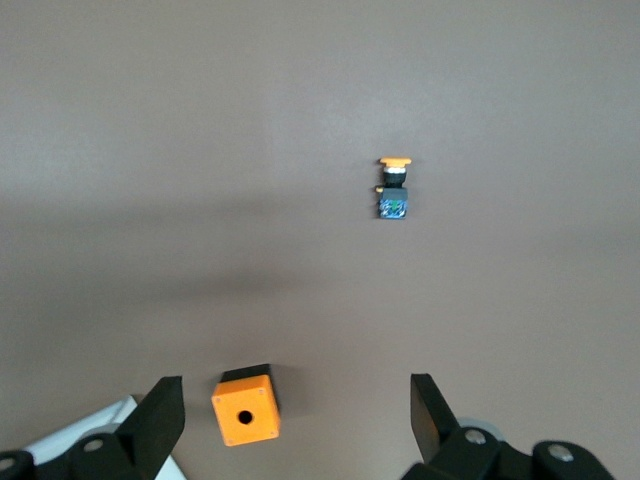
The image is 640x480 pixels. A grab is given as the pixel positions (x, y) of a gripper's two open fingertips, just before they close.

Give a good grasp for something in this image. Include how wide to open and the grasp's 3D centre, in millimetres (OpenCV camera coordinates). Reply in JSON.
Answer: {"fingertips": [[368, 187], [411, 188]], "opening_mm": 57, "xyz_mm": [89, -70, 507]}

